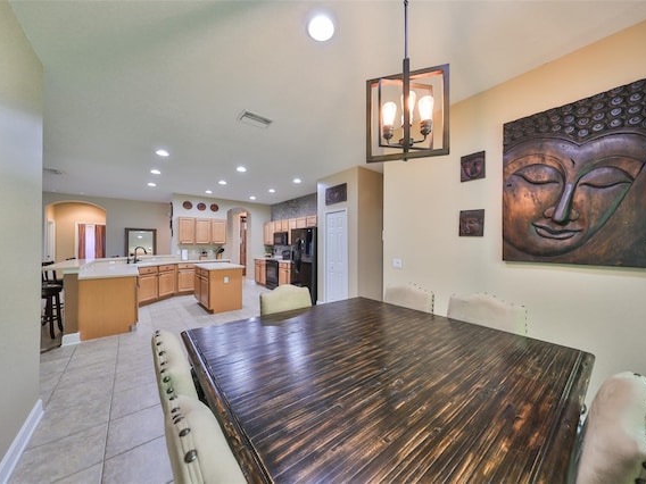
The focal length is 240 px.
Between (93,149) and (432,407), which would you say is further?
(93,149)

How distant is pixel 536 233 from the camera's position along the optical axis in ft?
6.17

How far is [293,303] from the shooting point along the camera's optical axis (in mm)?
1948

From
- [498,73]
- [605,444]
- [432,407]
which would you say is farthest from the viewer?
[498,73]

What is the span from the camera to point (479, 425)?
28.0 inches

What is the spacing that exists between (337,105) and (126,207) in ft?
27.1

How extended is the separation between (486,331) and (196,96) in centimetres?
302

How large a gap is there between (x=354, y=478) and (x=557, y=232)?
7.12ft

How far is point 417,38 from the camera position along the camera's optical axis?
1654 millimetres

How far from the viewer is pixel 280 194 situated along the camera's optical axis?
6555 mm

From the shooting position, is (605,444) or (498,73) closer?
(605,444)

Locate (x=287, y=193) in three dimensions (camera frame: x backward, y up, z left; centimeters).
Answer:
(-644, 130, 97)

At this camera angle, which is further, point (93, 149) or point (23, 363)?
point (93, 149)

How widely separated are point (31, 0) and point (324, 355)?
259 cm

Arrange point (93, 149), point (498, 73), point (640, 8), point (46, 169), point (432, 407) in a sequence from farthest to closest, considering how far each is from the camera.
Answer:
1. point (46, 169)
2. point (93, 149)
3. point (498, 73)
4. point (640, 8)
5. point (432, 407)

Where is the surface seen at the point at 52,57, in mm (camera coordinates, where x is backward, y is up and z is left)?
(-1805, 1386, 2025)

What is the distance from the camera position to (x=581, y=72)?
1.73 meters

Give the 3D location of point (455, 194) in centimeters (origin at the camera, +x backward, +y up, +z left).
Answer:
(-243, 48, -134)

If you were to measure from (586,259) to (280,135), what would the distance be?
10.3ft

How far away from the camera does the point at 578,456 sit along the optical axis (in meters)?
0.67

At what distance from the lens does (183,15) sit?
1.50 metres

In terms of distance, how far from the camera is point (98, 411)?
1.83 m

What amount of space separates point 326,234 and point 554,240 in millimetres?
3489
